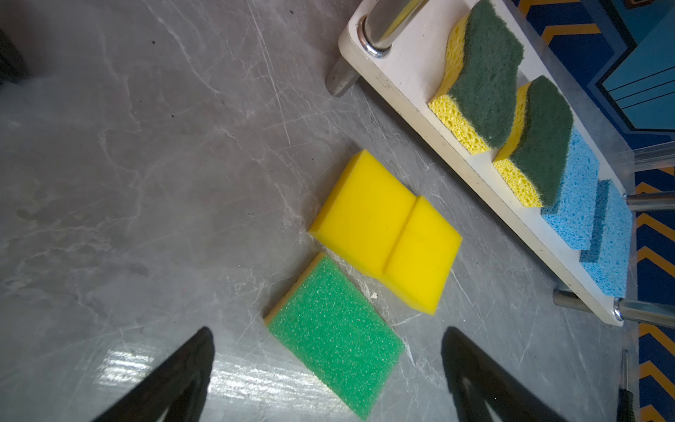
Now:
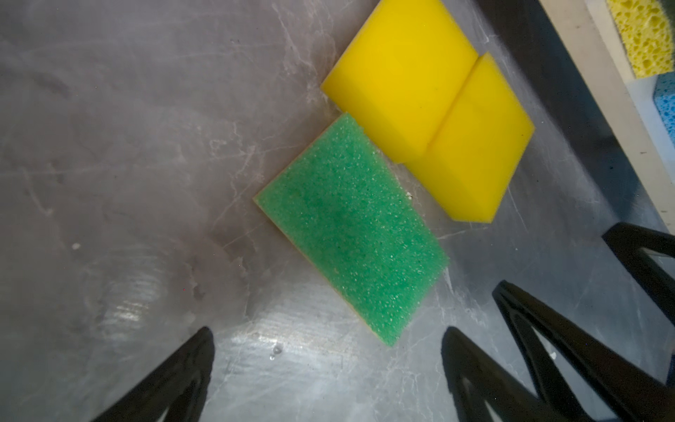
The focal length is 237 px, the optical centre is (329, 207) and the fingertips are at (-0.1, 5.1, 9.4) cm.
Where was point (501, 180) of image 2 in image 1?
[440, 281]
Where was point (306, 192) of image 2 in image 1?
[300, 317]
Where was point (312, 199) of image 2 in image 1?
[304, 322]
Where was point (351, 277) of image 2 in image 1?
[332, 372]
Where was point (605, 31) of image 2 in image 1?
[494, 185]
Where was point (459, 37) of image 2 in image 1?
[401, 189]
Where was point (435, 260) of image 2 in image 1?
[394, 349]
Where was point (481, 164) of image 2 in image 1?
[423, 274]
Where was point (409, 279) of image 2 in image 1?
[376, 366]
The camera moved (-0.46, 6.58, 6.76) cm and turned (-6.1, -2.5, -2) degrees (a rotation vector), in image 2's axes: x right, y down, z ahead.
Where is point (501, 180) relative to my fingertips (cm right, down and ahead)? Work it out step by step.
Match in image 1: (440, 281)
Lens distortion: small, but non-square pixels can throw off triangulation
Depth ~ 16.7 cm
Right of the camera ~ 12.2 cm
Down from the camera ~ -1.7 cm
From the fingertips = (right, down, depth) - fingertips = (12.2, -1.7, 16.7) - (-0.1, 5.1, 9.4) = (12.3, -6.8, 7.3) cm
Between the fingers? no
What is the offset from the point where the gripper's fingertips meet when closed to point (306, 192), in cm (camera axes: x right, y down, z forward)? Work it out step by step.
Match in image 1: (300, 317)
Lens distortion: small, but non-square pixels can throw off triangulation
Depth ~ 12.1 cm
Right of the camera = (x - centre x) * depth / focal length = (306 - 329) * 12.1 / 237 = -1.2 cm
Down from the camera = (y - centre y) * depth / focal length = (192 - 207) * 12.1 / 237 = -0.8 cm
From the fingertips = (right, down, depth) - fingertips = (-1.2, -0.8, 12.1) - (-0.1, 5.1, 9.4) = (-1.1, -5.9, 2.7) cm
Between the fingers? no
